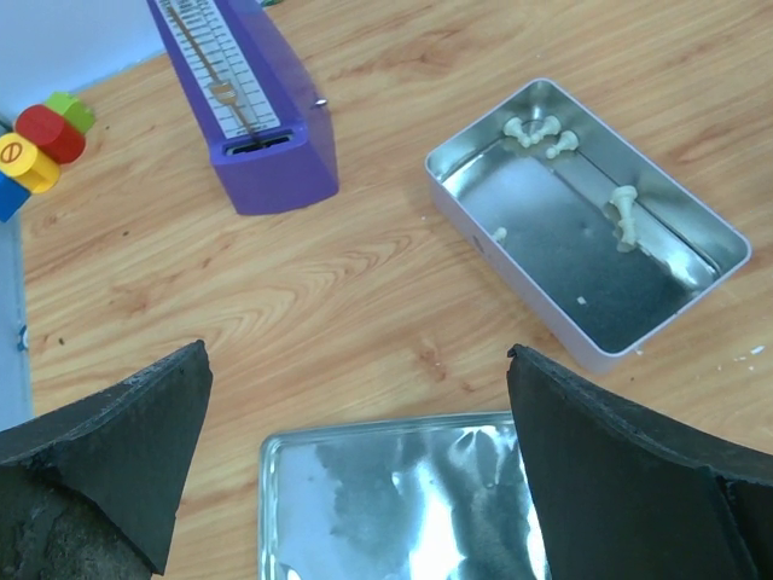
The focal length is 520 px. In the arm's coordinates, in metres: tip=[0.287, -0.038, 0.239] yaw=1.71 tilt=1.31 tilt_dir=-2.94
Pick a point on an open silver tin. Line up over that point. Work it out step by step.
Open silver tin: at (564, 255)
Where the gripper would land: (439, 452)
Gap right in the image ≈ 0.098 m
Gap up in the image ≈ 0.137 m
Image right, in the arm's axes = (cos(yaw), sin(yaw)) = (cos(1.71), sin(1.71)) = (-0.139, 0.990)
Image up, in the arm's axes = (-sin(yaw), cos(yaw)) = (-0.990, -0.139)
Move = gap right × image right + gap up × image up = 0.098 × (-0.139, 0.990) + 0.137 × (-0.990, -0.139) = (-0.149, 0.078) m
New position = tip + move = (0.287, -0.038) + (-0.149, 0.078) = (0.138, 0.040) m
Distance to move = √((-0.149)² + 0.078²) = 0.168 m
Lined up already (within 0.02 m)? 0.168 ≥ 0.02, so no
